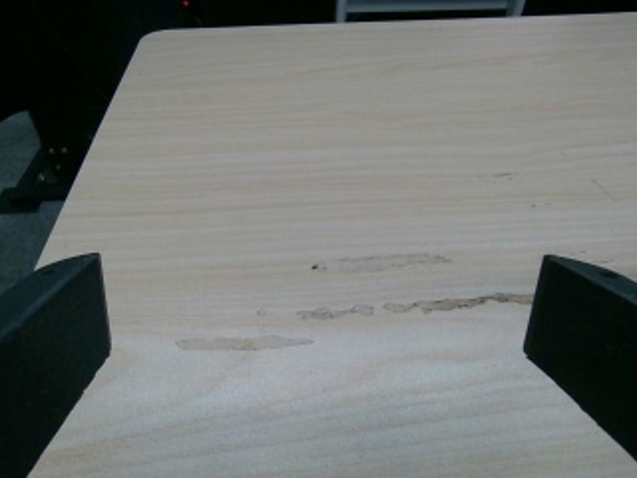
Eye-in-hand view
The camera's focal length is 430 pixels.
Of the surface at (413,415) and the surface at (510,102), which one is farther from the camera? Answer: The surface at (510,102)
Order the surface at (325,84) and the surface at (267,138) by distance to the camera: which is closest? Answer: The surface at (267,138)
Calculate the distance from the surface at (510,102) to the surface at (267,138). In millimetres, please. Answer: 166 millimetres
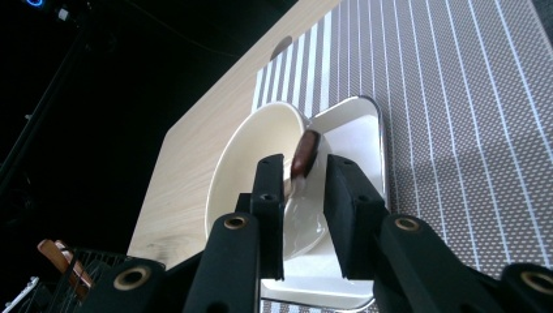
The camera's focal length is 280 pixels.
Of the surface at (498,236) and the surface at (412,279), which one is farther from the camera? Answer: The surface at (498,236)
Order the surface at (245,234) and the surface at (142,241) by distance to the camera: which is closest? Answer: The surface at (245,234)
Calculate the distance from the surface at (142,241) to the surface at (444,209). In millimetres, please. Answer: 628 millimetres
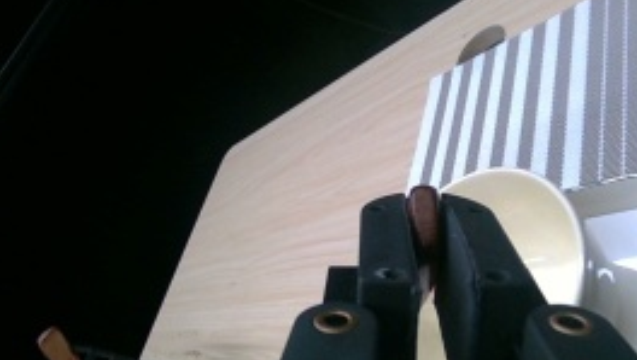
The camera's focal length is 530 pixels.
Of the surface at (478,286) and the surface at (300,175), which one is farther from the camera? Answer: The surface at (300,175)
Order the surface at (215,107) and the surface at (421,204) by distance to the camera: which is closest? Answer: The surface at (421,204)
Calculate the distance from the surface at (488,293) to the surface at (452,230). In millimetres, please. Answer: 23 millimetres
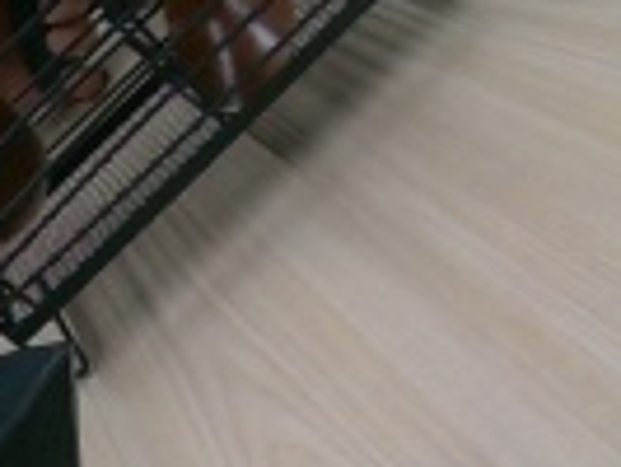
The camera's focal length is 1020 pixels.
Of the surface at (53,198) and the surface at (469,207), which one is farther from the camera? Answer: The surface at (53,198)
Order the surface at (133,333) and the surface at (315,399) by distance to the camera: which is closest? Answer: The surface at (315,399)
Calculate the distance from the surface at (469,207) to the surface at (277,441). In millimetres, please. Answer: 83 millimetres
